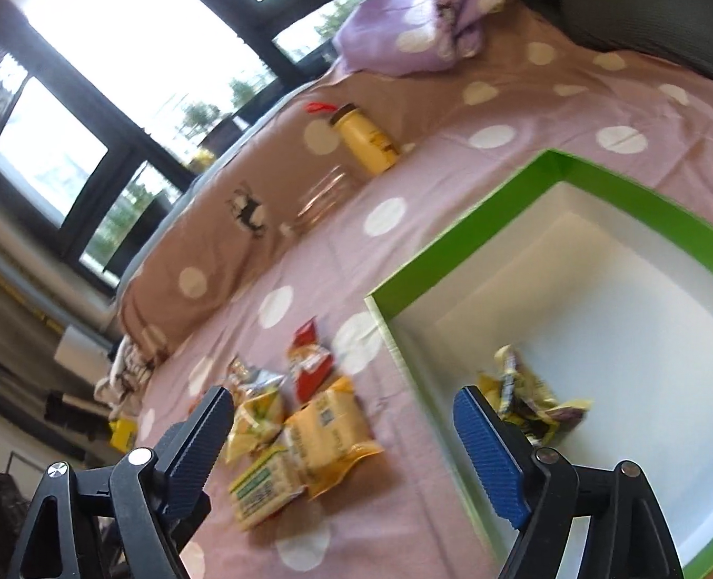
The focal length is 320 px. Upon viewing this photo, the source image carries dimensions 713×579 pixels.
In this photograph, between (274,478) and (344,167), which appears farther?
(344,167)

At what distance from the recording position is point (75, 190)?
0.920 meters

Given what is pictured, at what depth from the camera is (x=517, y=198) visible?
22.8cm

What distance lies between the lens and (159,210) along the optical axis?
1.148 meters

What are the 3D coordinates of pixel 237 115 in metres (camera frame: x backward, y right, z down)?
(-1.097, -0.464, -0.698)

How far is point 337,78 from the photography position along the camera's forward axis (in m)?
0.523

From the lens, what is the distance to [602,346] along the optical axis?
0.170 m

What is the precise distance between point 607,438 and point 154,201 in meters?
1.472

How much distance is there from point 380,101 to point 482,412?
1.815ft

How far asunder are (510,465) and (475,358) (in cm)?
17.4

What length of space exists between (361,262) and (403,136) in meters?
0.283

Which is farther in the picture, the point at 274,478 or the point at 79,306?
the point at 79,306

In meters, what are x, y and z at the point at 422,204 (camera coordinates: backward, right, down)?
(-0.391, 0.082, -0.106)

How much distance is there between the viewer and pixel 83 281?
3.512 feet

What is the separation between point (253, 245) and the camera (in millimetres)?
608

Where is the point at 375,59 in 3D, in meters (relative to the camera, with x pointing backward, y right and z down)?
(-0.460, 0.036, -0.400)

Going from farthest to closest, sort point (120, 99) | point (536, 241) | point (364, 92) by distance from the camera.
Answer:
point (120, 99), point (364, 92), point (536, 241)

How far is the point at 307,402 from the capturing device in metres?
0.313

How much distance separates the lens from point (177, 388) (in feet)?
1.680

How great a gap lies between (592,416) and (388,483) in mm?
151

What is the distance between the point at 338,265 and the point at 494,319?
235 millimetres

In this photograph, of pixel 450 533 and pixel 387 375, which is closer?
pixel 450 533

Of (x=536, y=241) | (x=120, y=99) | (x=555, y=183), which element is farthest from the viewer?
(x=120, y=99)
